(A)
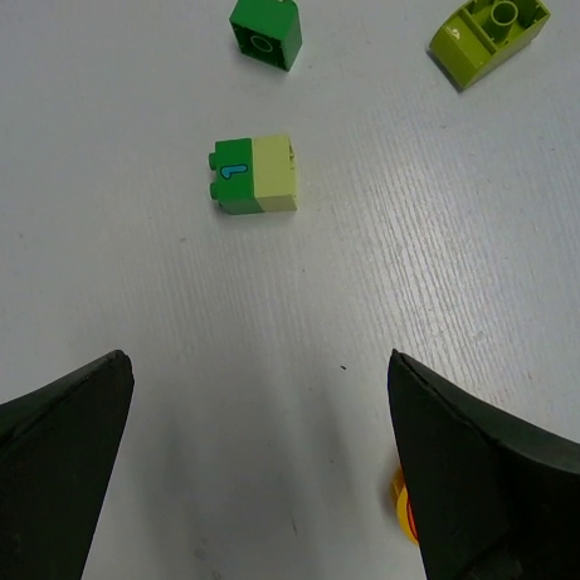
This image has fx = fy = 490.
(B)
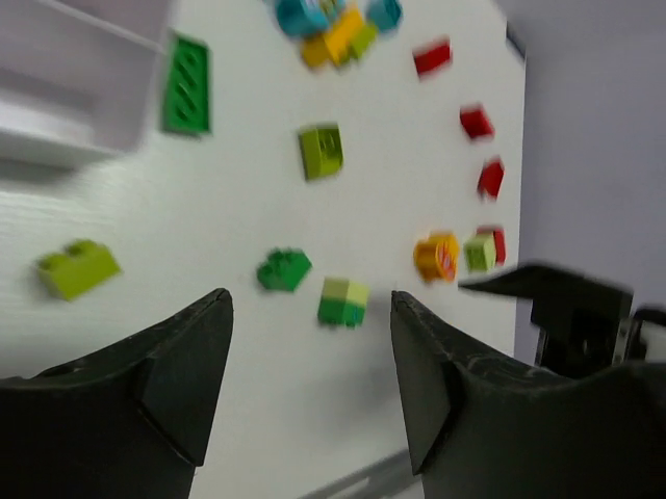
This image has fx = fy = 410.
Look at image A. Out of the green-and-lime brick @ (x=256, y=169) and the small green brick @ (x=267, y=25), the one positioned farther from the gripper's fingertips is the small green brick.
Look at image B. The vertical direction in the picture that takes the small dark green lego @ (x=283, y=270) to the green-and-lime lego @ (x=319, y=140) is up.
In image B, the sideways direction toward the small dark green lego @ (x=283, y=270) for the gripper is left.
